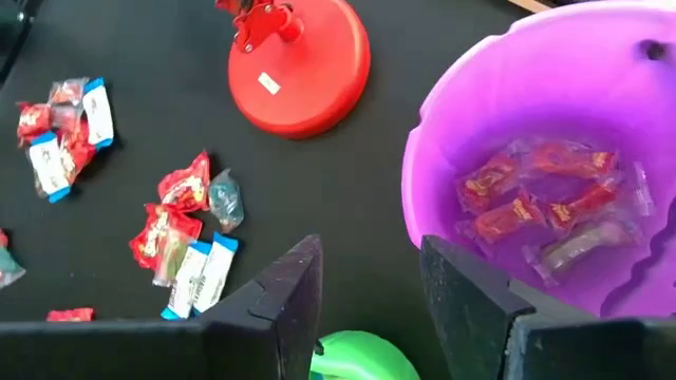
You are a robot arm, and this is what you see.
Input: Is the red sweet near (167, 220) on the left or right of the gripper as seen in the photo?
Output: Left, no doubt.
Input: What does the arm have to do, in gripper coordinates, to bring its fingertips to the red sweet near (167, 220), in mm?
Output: Move 210 millimeters to the left, 109 millimeters down and 250 millimeters forward.
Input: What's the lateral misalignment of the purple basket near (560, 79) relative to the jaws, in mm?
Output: Should be 127 millimeters to the right.
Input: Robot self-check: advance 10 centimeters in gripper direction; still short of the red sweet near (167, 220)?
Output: yep
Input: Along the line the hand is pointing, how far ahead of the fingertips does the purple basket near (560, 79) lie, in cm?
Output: 13.4 centimeters from the fingertips.
